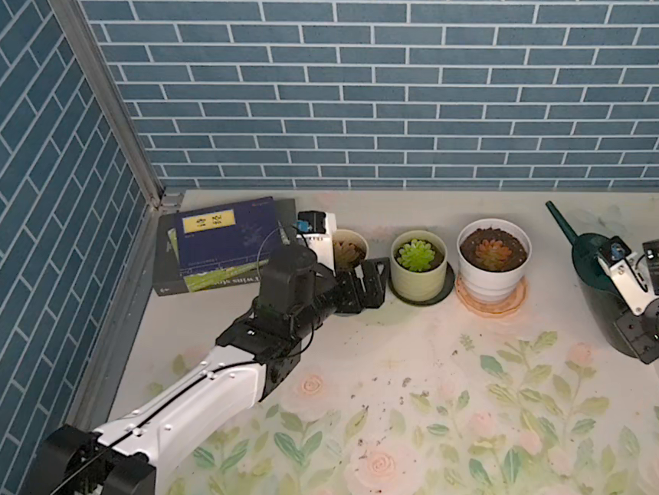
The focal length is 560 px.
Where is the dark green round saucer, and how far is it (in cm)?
(449, 286), 106.1 cm
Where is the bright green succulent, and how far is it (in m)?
(417, 254), 1.007 m
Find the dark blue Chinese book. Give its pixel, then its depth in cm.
(213, 238), 105.0 cm
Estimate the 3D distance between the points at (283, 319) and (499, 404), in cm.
44.4
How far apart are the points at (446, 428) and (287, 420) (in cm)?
25.5
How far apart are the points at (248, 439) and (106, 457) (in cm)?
45.3
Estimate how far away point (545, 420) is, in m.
0.910
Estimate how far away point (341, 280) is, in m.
0.755
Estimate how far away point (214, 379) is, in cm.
55.5
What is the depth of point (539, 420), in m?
0.912
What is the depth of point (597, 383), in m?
0.956
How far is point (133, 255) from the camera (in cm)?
118.7
